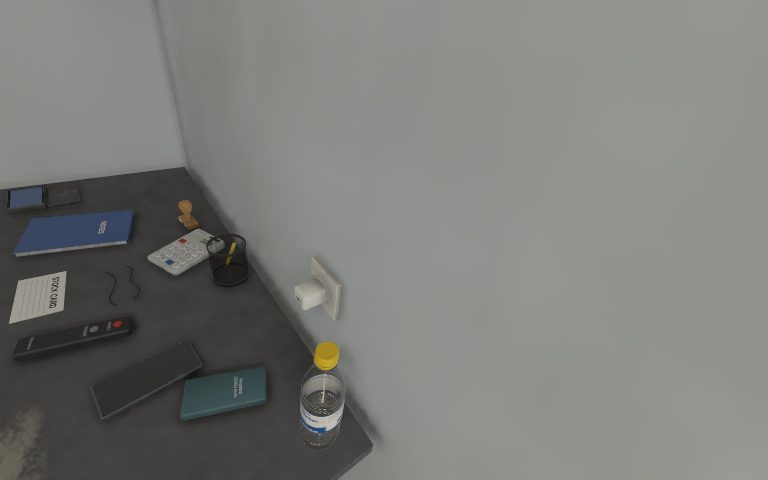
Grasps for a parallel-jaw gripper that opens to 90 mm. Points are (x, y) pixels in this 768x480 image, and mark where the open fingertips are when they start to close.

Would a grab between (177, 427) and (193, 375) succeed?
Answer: No

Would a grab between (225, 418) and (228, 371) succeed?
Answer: Yes

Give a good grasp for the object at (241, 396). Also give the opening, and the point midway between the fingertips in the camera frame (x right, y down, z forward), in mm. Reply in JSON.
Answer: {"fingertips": [[229, 418], [230, 370]], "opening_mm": 87, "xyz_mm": [-266, 265, 572]}

